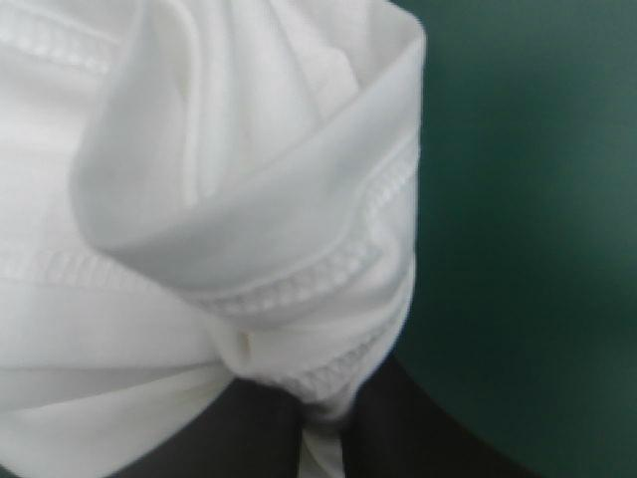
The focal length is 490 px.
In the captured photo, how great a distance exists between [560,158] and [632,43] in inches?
0.95

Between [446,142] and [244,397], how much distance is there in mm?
68

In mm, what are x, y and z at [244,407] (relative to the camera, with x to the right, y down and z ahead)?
(-11, 30, 77)

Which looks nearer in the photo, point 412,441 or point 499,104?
point 412,441

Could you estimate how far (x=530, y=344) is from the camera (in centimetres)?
11.5

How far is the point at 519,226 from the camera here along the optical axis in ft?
0.360

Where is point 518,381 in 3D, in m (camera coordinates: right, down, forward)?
(0.048, 0.040, 0.118)

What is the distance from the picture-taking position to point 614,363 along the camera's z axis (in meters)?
0.111

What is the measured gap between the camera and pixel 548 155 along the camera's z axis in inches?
4.03

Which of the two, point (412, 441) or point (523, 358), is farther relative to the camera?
point (523, 358)

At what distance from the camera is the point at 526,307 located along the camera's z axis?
0.373 feet

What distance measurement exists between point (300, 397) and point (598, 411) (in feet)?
0.244

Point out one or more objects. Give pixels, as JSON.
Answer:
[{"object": "doubled stitched hem", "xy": [300, 289]}]

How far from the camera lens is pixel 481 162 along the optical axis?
10.8 centimetres

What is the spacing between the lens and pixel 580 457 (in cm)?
11.7

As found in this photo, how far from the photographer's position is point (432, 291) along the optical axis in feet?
0.391

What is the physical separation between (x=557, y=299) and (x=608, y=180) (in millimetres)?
29

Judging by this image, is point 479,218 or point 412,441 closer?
point 412,441
